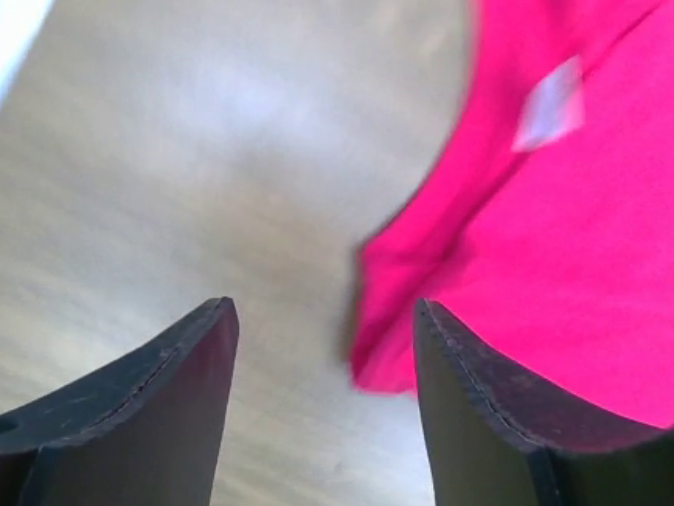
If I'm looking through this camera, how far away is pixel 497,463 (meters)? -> 0.067
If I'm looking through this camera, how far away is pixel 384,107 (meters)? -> 0.262
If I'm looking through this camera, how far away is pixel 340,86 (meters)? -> 0.258
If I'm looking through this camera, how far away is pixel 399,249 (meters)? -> 0.268
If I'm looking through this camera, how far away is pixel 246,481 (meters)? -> 0.272
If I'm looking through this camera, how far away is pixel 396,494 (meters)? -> 0.283
